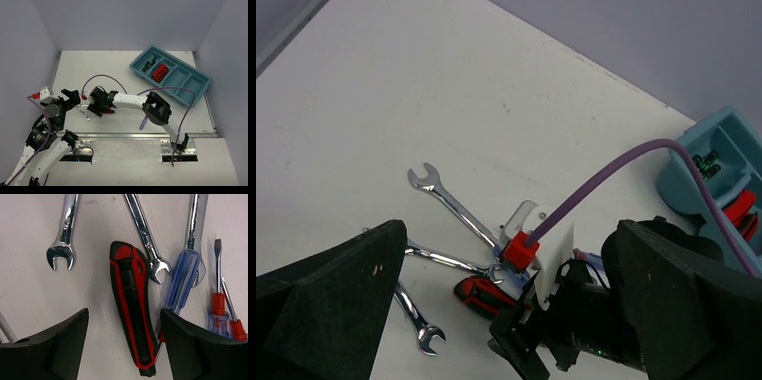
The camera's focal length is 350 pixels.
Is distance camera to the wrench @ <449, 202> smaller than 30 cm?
No
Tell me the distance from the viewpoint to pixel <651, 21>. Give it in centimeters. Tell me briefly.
Around 63 cm.
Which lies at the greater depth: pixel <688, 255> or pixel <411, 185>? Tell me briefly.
Pixel <411, 185>, I'd say.
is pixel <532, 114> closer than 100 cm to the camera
Yes
